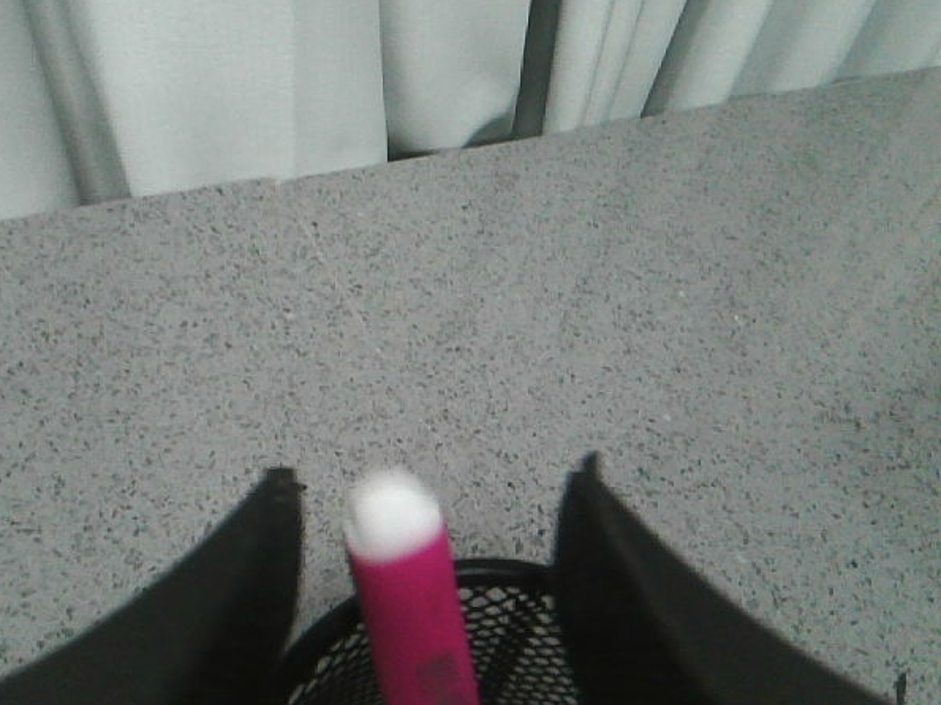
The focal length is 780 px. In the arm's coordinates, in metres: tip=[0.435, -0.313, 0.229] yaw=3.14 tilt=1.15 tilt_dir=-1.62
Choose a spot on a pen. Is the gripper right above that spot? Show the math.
Pen: at (408, 596)
Going straight down, the gripper lands at: (432, 527)
Offset right in the picture ≈ -0.003 m
Offset up in the picture ≈ -0.009 m
Picture right, in the arm's axes = (cos(yaw), sin(yaw)) = (cos(3.14), sin(3.14)) = (-1.000, 0.002)
Picture up, in the arm's axes = (-sin(yaw), cos(yaw)) = (-0.002, -1.000)
Move = offset right * picture right + offset up * picture up = -0.003 * (-1.000, 0.002) + (-0.009) * (-0.002, -1.000) = (0.003, 0.009) m
New position = tip + move = (0.435, -0.313) + (0.003, 0.009) = (0.438, -0.304) m
Length of the move = sqrt(0.003^2 + 0.009^2) = 0.009 m
Lined up (within 0.02 m)? 0.009 < 0.02, so yes
